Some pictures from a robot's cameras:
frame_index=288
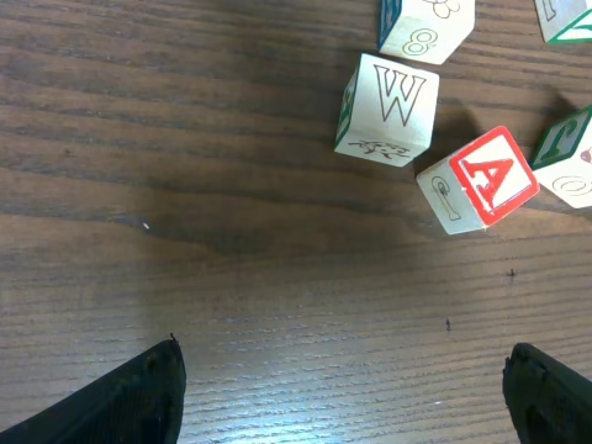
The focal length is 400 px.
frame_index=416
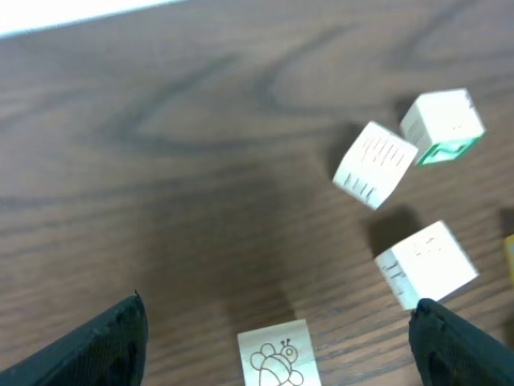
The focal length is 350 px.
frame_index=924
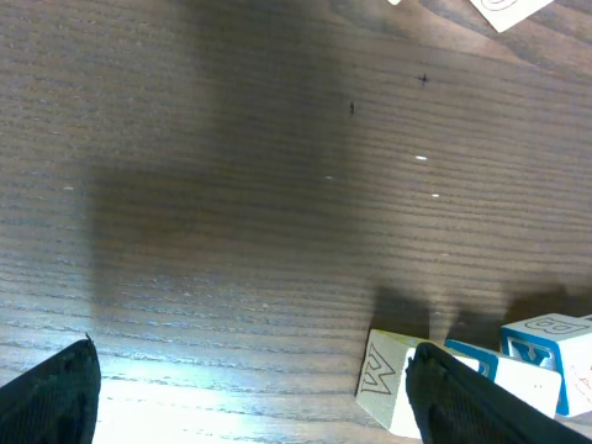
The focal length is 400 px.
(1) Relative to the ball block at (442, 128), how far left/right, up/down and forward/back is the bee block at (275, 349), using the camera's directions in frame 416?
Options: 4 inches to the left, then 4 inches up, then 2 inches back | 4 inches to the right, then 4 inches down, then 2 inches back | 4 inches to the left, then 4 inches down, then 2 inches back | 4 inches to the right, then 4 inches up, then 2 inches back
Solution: 4 inches to the left, then 4 inches down, then 2 inches back
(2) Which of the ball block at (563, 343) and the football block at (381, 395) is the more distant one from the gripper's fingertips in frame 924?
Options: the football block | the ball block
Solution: the ball block
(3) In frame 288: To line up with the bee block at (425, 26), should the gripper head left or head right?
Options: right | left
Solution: right
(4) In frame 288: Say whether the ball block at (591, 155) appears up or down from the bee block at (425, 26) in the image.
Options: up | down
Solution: down
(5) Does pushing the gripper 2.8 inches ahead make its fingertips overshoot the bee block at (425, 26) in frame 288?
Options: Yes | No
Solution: No
